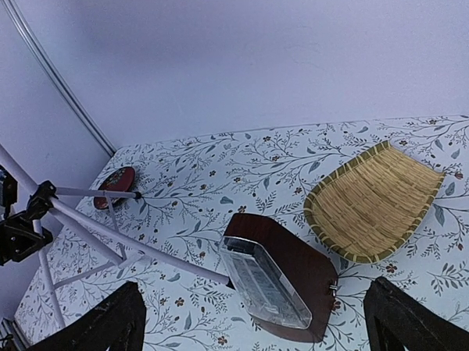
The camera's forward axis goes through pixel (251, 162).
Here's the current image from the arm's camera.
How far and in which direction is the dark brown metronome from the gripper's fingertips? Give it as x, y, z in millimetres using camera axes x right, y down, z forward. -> (26, 47, 115)
